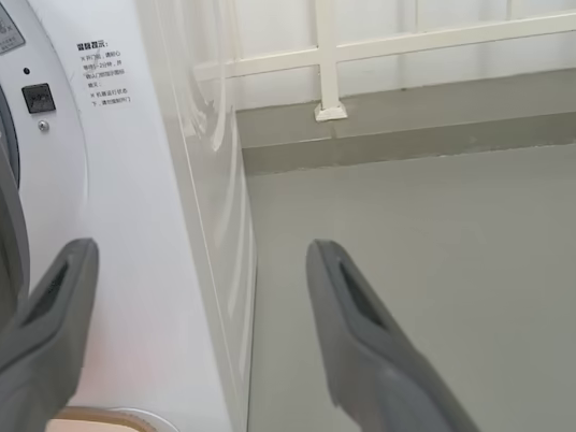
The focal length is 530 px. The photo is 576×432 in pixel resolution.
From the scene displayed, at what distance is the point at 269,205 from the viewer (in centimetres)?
119.4

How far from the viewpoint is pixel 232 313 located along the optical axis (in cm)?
62.8

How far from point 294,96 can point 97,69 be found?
1.13 meters

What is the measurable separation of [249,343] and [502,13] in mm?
1045

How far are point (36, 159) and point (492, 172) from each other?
1.02 meters

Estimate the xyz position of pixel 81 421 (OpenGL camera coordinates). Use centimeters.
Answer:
(-21.5, -21.6, -52.1)

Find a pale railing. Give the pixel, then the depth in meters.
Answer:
(468, 36), 1.311 meters

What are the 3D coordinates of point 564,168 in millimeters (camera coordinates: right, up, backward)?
(552, 98, -1196)

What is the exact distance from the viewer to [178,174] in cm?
41.6

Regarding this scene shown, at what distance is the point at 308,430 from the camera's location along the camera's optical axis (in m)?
0.67

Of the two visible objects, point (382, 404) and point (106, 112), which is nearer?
point (382, 404)

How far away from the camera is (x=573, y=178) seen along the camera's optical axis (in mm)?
1152

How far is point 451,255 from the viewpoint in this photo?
3.169 ft

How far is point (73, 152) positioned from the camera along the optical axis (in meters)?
0.41

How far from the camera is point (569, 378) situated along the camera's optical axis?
716 mm

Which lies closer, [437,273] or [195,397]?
[195,397]

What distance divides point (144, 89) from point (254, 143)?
36.59 inches

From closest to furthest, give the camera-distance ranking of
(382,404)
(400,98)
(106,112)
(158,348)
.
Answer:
1. (382,404)
2. (106,112)
3. (158,348)
4. (400,98)
